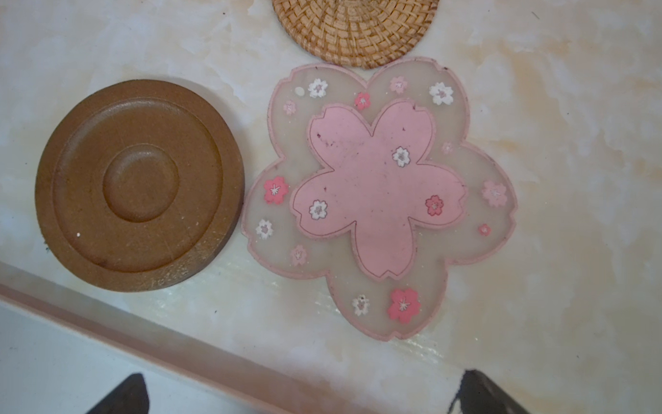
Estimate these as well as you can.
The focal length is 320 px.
Input: From this vantage point, how far off is pixel 483,159?
Output: 7.9 inches.
Input: Pixel 70,91 — depth?
Output: Approximately 7.0 inches.
Input: Determine the distance from pixel 312,264 to pixel 70,91.
Output: I'd say 6.8 inches.
Input: Give me the direct distance from pixel 410,211 to pixel 483,159.
Output: About 2.1 inches, straight-line.
Input: How far is pixel 42,26 from pixel 490,163?
Output: Around 11.1 inches, point to point.
Input: In this picture, how far from the camera is pixel 42,26?
Output: Pixel 42,26 sits about 7.2 inches away.
